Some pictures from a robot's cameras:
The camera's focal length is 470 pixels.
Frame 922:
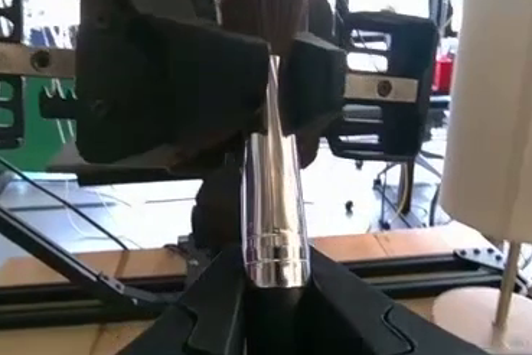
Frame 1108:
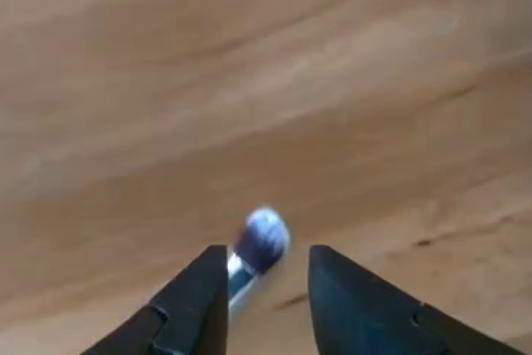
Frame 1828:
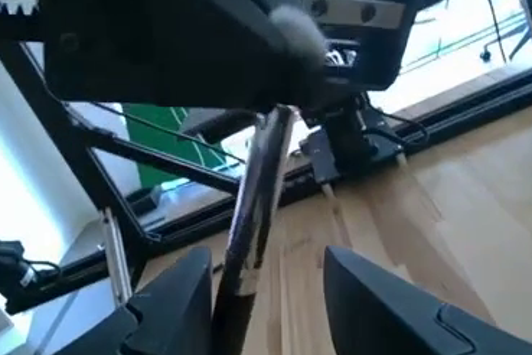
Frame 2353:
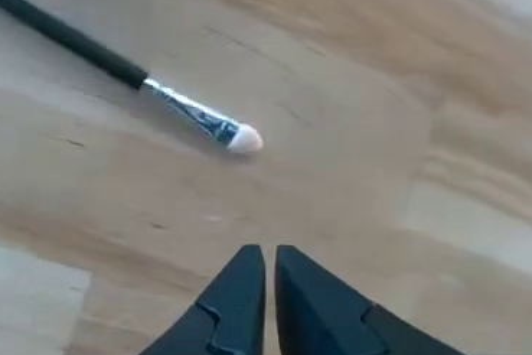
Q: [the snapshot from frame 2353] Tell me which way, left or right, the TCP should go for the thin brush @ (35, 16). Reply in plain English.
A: Left, that's it.
